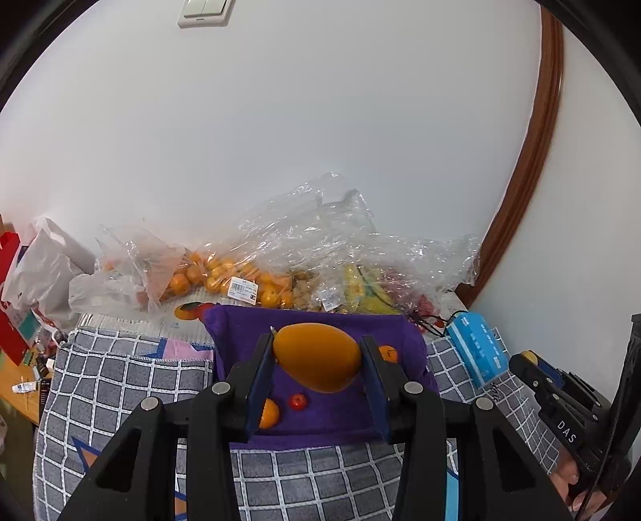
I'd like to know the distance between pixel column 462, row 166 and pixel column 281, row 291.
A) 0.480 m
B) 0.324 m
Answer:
A
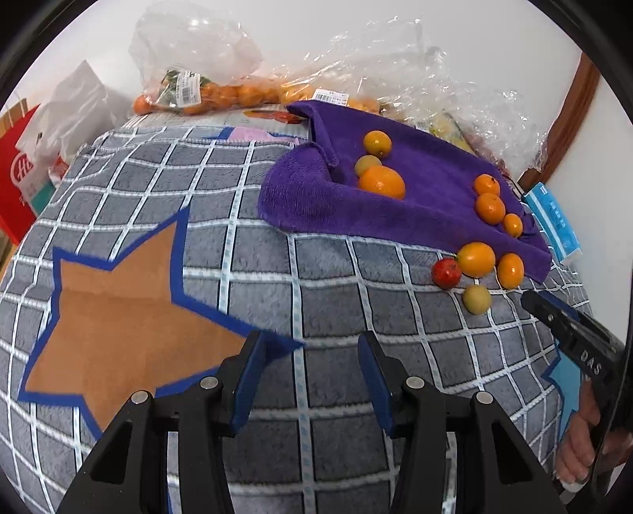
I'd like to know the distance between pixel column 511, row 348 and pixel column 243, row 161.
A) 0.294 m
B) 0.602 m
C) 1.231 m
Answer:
A
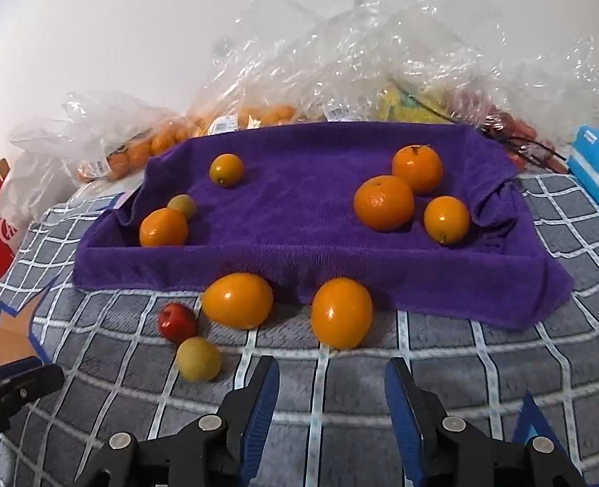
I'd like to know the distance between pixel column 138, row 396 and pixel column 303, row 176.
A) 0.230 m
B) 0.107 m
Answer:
A
